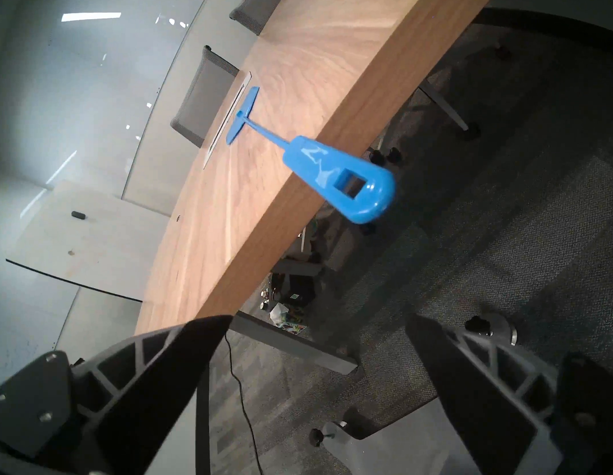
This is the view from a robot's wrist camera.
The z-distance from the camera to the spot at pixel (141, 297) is 221.3 cm.
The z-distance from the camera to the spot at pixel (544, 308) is 58.3 cm.
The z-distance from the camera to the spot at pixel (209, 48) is 113.8 cm.
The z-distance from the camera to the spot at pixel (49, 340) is 172.3 cm.
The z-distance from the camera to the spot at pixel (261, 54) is 59.7 cm.
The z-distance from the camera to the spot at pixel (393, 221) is 113.2 cm.
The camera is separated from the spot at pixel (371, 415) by 89.4 cm.
